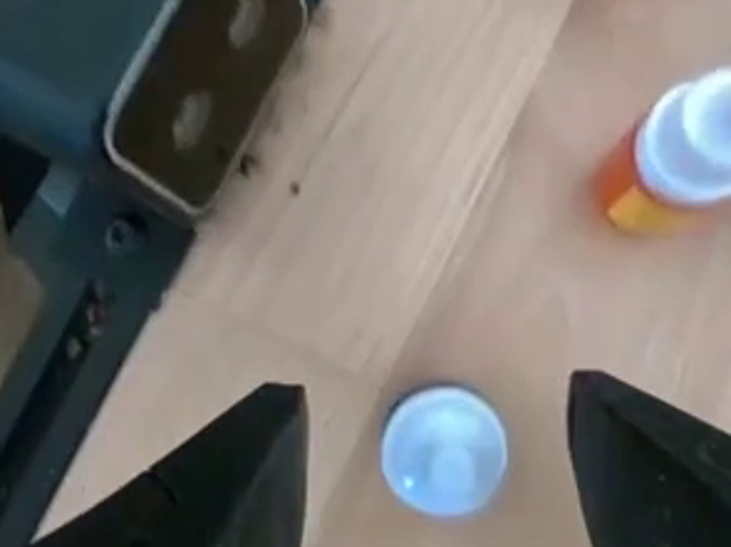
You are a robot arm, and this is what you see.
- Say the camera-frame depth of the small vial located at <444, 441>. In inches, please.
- Estimated at 5.0 inches.
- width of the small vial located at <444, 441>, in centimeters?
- Roughly 2.0 centimeters.
